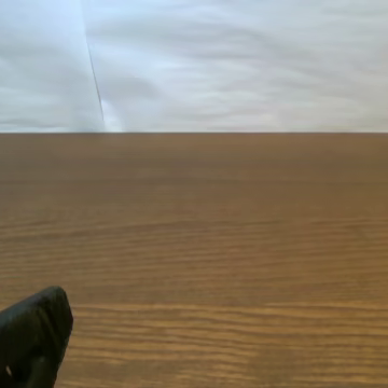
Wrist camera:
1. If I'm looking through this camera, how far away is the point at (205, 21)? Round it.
The camera is 21 inches from the point at (205, 21).
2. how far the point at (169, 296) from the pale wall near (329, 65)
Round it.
It's about 18 inches.
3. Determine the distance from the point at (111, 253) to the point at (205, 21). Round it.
That's roughly 15 inches.
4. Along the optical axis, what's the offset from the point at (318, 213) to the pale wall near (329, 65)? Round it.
Around 5 inches deeper.
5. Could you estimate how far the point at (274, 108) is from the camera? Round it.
24 inches from the camera.
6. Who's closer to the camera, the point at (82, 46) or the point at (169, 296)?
The point at (169, 296) is the nearer one.
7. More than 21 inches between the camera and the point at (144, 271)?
no
